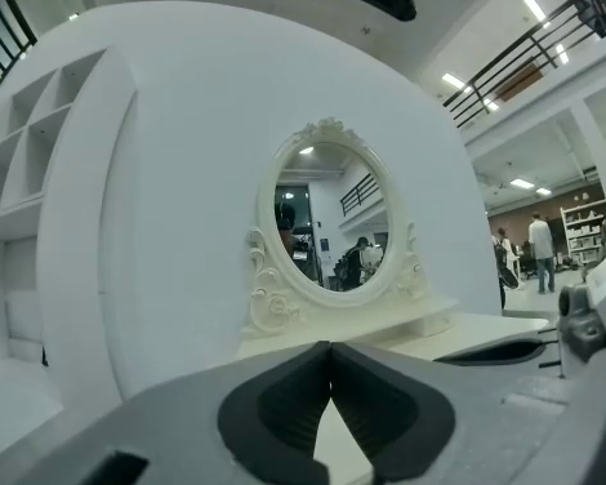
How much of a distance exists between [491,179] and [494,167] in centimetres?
73.1

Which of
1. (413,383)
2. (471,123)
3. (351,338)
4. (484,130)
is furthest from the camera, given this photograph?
(471,123)

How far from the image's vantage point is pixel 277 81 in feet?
2.466

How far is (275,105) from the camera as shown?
72.2 centimetres

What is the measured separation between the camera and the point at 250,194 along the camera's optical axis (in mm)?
639

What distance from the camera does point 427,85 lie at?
3.295 metres

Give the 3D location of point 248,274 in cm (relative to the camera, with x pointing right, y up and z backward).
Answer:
(-17.0, -9.7, -59.4)

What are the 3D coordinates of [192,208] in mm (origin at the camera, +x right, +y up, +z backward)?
(-357, 111, -596)

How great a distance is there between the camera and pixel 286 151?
0.660 meters

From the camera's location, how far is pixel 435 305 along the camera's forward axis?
0.574m

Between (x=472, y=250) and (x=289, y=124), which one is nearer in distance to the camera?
(x=289, y=124)

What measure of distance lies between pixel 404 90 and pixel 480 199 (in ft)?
2.847

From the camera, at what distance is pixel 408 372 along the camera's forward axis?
0.064m

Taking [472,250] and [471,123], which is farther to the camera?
[471,123]

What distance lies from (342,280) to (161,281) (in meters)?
0.583

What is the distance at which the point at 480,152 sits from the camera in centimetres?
240.8

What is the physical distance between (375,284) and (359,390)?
61.8 cm

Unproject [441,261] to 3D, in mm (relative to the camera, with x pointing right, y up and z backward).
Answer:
(633, -84, -756)

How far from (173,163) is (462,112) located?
4.558 m

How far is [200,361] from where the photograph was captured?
0.516m

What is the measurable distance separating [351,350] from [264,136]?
2.527 ft

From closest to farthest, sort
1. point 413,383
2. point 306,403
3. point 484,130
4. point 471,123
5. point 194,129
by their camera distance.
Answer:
point 413,383 → point 306,403 → point 194,129 → point 484,130 → point 471,123

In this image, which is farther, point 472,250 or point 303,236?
point 472,250
